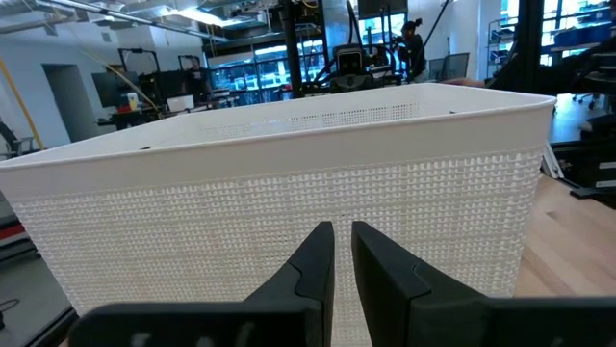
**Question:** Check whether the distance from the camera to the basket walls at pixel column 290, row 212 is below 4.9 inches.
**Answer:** no

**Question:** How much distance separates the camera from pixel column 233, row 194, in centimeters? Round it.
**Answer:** Estimated at 19 centimeters.

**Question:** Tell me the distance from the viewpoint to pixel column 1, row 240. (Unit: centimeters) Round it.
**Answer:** It's 225 centimeters away.

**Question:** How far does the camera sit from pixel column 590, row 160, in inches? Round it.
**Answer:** It's about 26 inches away.

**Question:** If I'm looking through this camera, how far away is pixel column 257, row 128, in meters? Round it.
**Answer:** Approximately 0.46 meters.

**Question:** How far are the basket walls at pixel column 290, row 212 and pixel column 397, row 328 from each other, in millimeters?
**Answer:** Around 129 millimeters, point to point.

